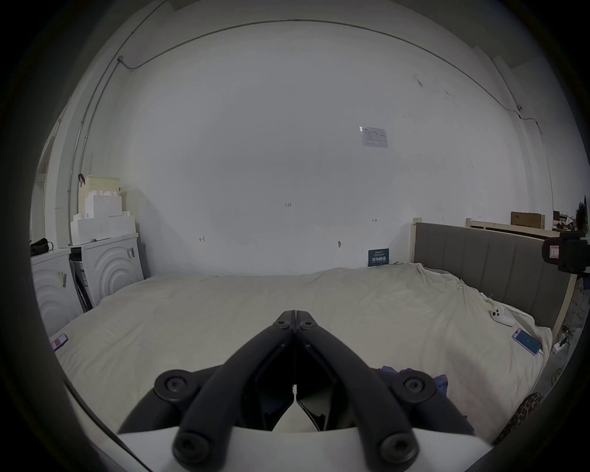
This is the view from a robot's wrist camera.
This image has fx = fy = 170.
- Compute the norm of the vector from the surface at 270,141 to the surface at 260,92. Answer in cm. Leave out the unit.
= 46.1
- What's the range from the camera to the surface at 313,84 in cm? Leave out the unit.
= 101.8
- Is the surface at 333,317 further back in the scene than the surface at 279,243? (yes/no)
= no
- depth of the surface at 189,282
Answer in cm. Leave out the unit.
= 95.7
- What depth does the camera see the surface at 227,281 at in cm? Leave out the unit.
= 101.9
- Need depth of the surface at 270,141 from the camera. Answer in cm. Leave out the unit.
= 108.0
